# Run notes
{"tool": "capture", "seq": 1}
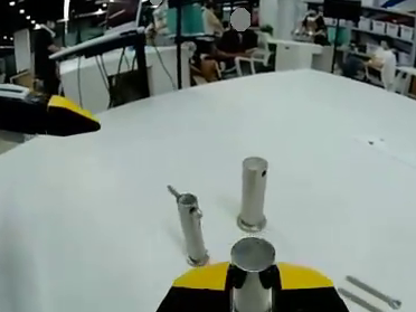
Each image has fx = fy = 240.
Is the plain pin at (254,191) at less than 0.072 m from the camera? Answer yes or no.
No.

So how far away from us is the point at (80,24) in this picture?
About 3.97 m.

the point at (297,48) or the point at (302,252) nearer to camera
The point at (302,252).

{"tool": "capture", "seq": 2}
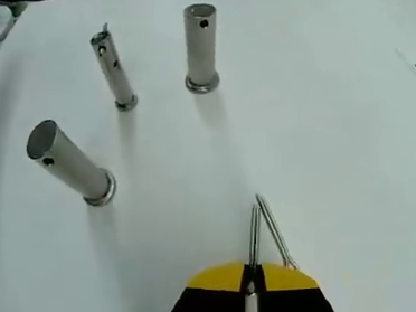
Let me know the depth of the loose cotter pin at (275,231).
About 0.13 m.

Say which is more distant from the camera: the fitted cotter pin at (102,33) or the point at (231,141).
The point at (231,141).

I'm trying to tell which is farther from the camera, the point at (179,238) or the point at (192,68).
The point at (192,68).

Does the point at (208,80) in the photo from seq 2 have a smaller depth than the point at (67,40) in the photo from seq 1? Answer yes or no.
Yes.

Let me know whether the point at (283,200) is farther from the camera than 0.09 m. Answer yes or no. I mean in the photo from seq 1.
Yes.

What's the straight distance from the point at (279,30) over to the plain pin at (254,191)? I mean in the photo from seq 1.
About 6.26 m.

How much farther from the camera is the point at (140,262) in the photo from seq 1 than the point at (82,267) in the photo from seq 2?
0.05 m.

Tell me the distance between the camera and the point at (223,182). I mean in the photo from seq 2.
About 0.14 m.

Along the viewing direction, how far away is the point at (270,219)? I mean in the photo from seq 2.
About 0.13 m.

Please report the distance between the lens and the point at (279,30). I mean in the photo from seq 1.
About 5.24 m.

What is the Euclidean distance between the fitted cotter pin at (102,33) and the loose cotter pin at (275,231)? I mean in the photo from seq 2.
About 0.16 m.

